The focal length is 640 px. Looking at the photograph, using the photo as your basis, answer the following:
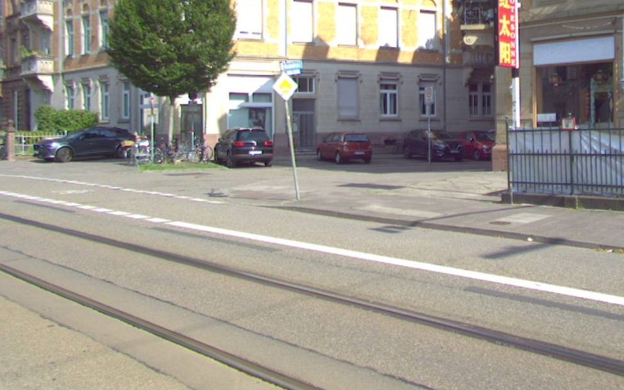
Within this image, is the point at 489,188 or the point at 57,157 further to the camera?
the point at 57,157

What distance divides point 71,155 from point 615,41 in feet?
80.5

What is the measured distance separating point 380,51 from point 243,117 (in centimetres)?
854

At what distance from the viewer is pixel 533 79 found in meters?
17.4

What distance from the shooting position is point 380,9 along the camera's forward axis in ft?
117

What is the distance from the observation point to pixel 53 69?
145ft

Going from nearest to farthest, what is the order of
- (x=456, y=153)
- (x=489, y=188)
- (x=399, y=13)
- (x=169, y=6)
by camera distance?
(x=489, y=188) → (x=169, y=6) → (x=456, y=153) → (x=399, y=13)

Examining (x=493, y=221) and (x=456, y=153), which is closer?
(x=493, y=221)

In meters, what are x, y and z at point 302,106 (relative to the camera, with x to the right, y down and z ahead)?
(-0.46, -4.70, 34.76)

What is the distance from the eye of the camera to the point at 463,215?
35.8ft

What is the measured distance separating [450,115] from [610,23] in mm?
22015

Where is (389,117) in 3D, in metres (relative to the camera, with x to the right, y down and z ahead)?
(4.49, -4.33, 36.56)

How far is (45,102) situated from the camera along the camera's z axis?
150ft

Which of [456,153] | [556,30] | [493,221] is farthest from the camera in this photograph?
[456,153]

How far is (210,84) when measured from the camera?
28438 mm

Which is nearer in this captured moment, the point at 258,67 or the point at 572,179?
the point at 572,179

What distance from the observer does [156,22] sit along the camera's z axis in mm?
25347

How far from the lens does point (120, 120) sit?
124 feet

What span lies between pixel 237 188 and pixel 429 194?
7.07 meters

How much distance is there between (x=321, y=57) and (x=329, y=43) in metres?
0.90

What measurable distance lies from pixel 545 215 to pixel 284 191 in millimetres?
7956

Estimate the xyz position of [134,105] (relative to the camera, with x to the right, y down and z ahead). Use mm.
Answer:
(-9449, -4785, 36052)

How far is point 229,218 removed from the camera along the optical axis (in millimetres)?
11761
